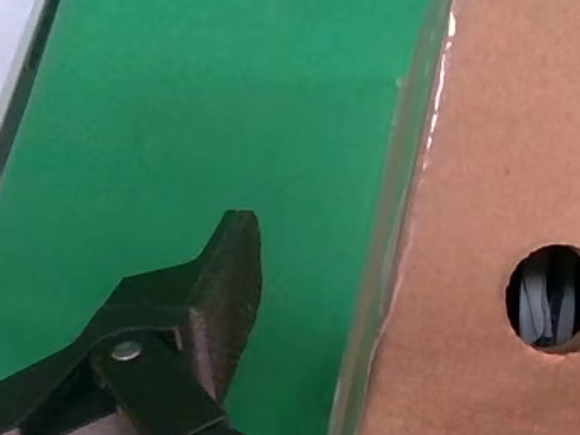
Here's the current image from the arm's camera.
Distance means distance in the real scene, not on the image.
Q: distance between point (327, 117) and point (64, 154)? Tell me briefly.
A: Just about 13.5 centimetres.
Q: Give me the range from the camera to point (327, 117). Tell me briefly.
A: 37.5 centimetres or so.
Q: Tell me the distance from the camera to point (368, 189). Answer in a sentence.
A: Its depth is about 37.1 centimetres.
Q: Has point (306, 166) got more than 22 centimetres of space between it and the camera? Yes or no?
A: Yes
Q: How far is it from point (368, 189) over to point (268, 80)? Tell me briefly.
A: About 7.6 centimetres apart.
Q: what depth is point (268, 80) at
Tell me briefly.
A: Somewhere near 38.2 centimetres.
